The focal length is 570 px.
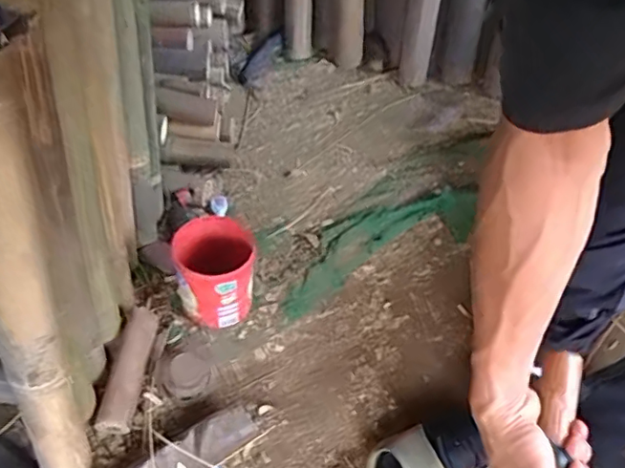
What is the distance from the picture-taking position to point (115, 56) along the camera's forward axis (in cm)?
87.8

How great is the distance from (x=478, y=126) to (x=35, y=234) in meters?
1.123

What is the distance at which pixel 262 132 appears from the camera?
4.684 ft

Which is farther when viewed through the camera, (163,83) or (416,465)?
(163,83)

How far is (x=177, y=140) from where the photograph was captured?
1.242 m

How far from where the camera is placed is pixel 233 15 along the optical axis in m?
1.581

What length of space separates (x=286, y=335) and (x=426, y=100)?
0.794 m

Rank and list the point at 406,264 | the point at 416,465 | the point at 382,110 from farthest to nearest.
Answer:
the point at 382,110, the point at 406,264, the point at 416,465

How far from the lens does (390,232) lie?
47.32 inches

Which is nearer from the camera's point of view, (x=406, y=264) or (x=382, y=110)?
(x=406, y=264)

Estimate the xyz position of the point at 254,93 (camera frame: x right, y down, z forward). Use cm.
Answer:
(-15.6, -36.6, 154.2)

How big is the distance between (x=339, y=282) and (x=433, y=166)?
40.6cm

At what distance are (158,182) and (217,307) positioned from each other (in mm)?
322

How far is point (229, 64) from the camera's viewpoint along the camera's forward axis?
1552 mm

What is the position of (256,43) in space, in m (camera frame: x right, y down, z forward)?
(-0.167, -0.549, 1.721)

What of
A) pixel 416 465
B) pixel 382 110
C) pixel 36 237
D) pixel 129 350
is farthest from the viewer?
pixel 382 110

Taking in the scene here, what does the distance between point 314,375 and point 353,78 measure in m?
0.888

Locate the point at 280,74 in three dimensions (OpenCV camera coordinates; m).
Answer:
(-0.091, -0.426, 1.599)

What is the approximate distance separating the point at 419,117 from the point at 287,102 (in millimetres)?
339

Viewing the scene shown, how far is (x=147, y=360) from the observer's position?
0.950 m

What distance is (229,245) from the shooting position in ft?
3.370

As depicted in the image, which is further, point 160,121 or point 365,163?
point 365,163

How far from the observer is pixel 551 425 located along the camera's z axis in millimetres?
492
